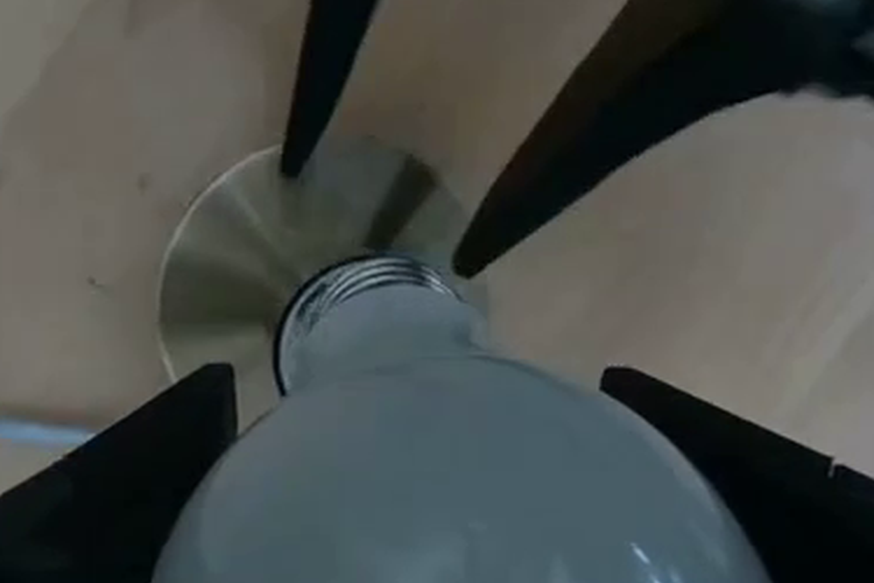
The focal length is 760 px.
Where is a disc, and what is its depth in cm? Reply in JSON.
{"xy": [269, 229], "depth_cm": 21.8}
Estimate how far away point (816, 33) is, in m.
0.120
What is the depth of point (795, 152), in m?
0.249
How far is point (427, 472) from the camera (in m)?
0.063
